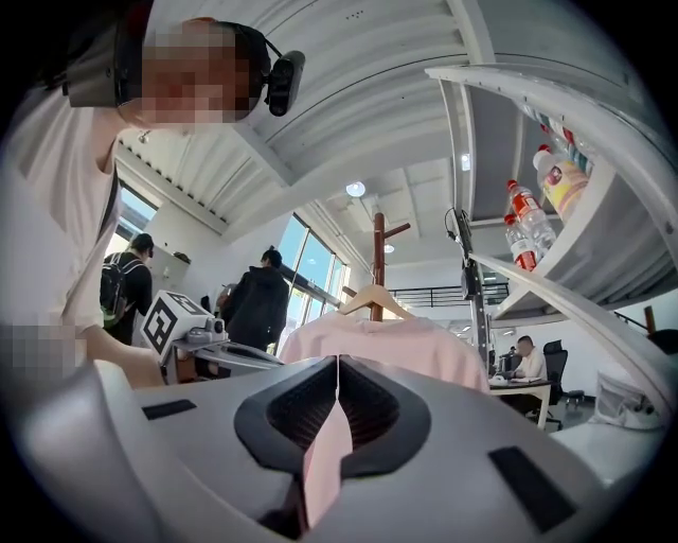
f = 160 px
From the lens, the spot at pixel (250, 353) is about 19.5 centimeters away.
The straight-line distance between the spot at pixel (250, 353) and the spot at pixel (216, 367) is 5.7 centimeters.
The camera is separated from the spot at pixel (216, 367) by 14.0 centimeters.
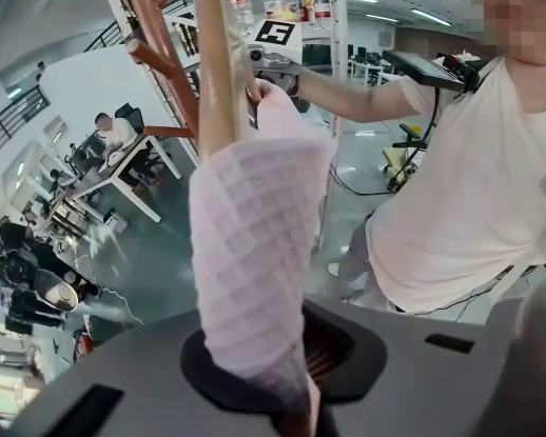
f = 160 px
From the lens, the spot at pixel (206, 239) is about 6.2 centimeters away.
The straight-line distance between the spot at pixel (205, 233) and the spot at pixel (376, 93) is 40.1 centimeters.
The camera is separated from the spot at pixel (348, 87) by 24.0 centimeters.
